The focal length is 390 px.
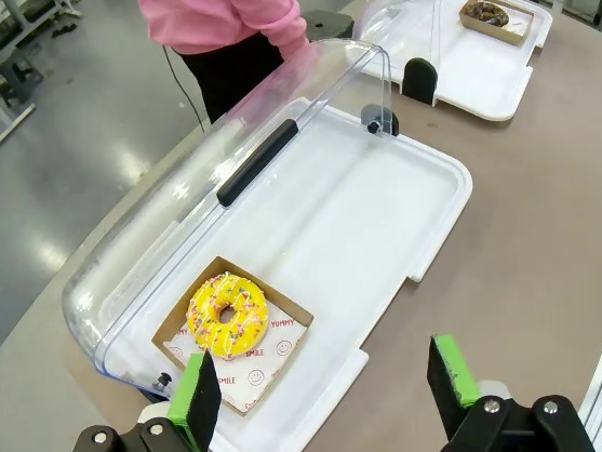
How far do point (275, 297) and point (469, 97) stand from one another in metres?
0.44

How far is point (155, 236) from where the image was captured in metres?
0.31

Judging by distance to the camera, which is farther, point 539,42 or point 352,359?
point 539,42

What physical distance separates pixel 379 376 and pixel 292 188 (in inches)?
10.56

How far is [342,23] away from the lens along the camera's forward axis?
1576 millimetres

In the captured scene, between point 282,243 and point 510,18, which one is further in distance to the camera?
point 510,18

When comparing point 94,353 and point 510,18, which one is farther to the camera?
point 510,18

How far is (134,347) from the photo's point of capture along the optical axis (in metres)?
0.42

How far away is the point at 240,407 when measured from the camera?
0.38 metres

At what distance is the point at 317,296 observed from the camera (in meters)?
0.45

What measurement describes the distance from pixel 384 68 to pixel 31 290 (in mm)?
1887

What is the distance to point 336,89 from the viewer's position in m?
0.37

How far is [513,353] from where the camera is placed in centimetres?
38.1

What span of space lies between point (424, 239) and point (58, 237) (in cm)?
185.6

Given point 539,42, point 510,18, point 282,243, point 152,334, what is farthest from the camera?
point 510,18

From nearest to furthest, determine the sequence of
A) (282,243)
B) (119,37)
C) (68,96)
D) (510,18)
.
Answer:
(282,243) → (510,18) → (68,96) → (119,37)

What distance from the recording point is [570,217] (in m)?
0.45

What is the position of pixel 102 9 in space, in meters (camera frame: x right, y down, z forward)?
(-1.989, -2.161, 3.135)

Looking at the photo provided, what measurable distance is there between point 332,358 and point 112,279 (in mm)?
239

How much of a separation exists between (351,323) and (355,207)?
0.15 metres

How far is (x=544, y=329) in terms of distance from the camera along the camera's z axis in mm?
387

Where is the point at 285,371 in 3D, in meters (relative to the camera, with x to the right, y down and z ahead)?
(-0.017, 0.157, 0.404)

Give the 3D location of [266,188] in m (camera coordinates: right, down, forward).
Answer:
(-0.047, -0.051, 0.534)
